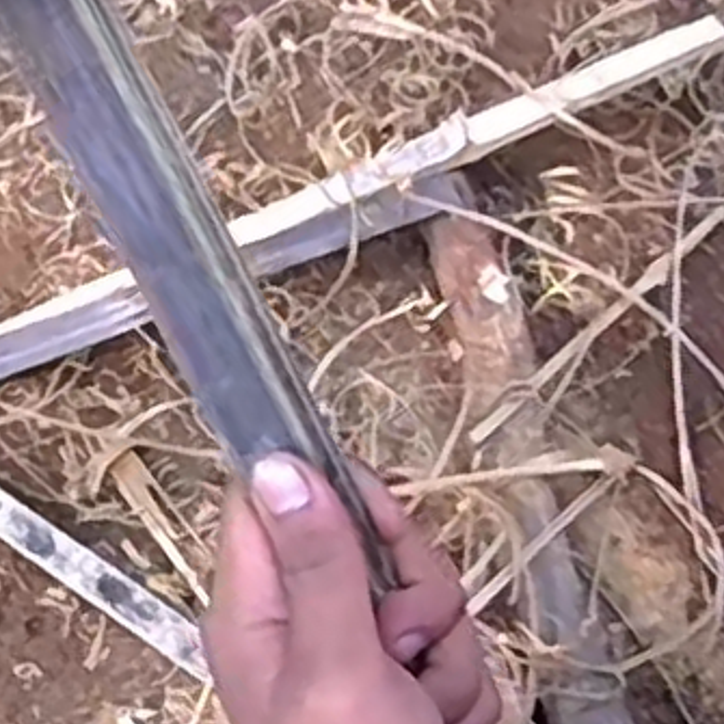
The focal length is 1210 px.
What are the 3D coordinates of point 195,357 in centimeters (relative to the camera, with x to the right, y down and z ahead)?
(-4.1, -0.1, 29.8)

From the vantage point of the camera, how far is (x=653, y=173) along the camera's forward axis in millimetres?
1023

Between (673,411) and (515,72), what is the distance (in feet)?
1.111

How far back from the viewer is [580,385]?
922mm

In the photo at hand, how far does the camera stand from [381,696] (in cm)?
27.2

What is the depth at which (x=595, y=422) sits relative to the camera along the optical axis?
35.58 inches

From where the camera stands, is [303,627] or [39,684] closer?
[303,627]

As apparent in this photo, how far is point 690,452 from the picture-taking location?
895mm

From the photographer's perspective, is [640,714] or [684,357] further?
[684,357]

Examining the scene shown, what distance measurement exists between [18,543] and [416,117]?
0.493 metres

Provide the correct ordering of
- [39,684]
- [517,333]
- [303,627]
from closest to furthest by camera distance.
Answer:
[303,627] < [39,684] < [517,333]

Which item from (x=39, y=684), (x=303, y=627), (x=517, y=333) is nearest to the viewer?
(x=303, y=627)

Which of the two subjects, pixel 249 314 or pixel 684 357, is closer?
pixel 249 314

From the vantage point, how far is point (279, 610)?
0.971ft

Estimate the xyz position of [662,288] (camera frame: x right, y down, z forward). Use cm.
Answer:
(22.3, -5.3, 94.4)

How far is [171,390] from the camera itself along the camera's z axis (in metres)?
0.910

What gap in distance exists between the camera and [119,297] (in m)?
0.918

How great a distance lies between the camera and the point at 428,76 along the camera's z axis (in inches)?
42.44

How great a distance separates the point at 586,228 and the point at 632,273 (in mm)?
52

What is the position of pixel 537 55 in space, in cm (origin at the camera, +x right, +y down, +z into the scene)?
(14.9, -26.3, 109.9)

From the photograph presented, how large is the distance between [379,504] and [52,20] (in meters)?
0.141

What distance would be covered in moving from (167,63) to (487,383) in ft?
1.409

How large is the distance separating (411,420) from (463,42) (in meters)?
0.385
